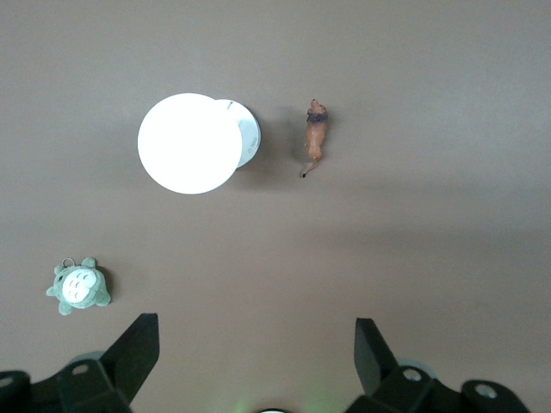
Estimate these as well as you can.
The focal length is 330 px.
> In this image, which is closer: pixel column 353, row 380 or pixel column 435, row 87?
Pixel column 435, row 87.
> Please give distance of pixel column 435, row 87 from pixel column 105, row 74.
57.2 centimetres.
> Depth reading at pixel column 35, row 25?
56.6 centimetres.
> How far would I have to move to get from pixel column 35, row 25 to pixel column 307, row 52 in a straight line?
46.7 centimetres.
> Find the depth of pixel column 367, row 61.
56.3 centimetres.
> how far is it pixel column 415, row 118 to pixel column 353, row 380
53.0 centimetres.
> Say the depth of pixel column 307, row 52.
56.3 centimetres.
